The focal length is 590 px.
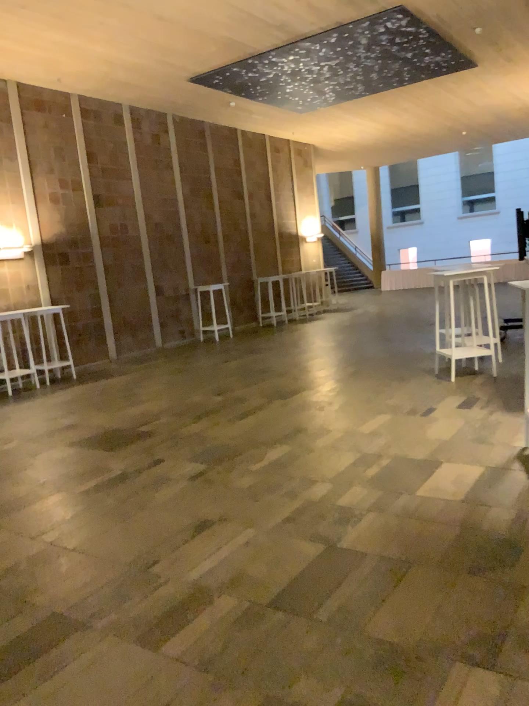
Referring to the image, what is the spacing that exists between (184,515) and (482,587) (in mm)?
1757

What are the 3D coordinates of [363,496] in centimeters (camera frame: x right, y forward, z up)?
(61, 361, -92)

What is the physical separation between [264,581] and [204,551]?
0.47m

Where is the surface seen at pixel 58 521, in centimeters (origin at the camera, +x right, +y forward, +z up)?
(-129, 371, -111)

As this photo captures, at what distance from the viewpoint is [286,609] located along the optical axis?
2533mm

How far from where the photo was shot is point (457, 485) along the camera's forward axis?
143 inches

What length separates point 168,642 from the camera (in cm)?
239

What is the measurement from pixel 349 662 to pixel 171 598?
92 centimetres

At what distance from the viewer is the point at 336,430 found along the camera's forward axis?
16.2 ft

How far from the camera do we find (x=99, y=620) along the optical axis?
8.48 feet

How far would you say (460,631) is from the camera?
228 centimetres

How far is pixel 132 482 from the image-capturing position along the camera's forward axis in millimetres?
4242

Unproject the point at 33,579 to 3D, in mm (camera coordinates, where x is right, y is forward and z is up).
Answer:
(-1175, 3010, -1192)

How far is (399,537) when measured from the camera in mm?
3061

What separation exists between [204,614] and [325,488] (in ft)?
4.64

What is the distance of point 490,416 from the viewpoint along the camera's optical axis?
192 inches
